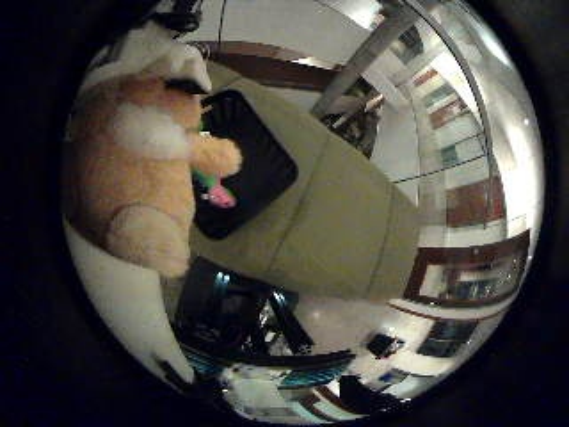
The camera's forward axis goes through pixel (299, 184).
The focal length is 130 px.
Input: Distance, pixel (383, 214) to pixel (349, 80) in inches? A rough figure will do. Format: JSON
Output: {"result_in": 185}
Input: Which is the far one, pixel (269, 210) or pixel (317, 61)? Format: JSON
Output: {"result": "pixel (317, 61)"}
Input: what is distance of pixel (274, 258) to the camera
Give it in inches. A rough figure will do. Format: JSON
Output: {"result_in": 17}
Input: At what distance from the camera does pixel (383, 214) appear in inches? A rough figure will do. Format: JSON
Output: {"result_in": 27}
Input: Is pixel (267, 283) less than 11 inches out from the lens? Format: JSON
Output: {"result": false}
Input: Of the two, pixel (349, 80) and pixel (264, 248), which one is farther back? Format: JSON
Output: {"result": "pixel (349, 80)"}
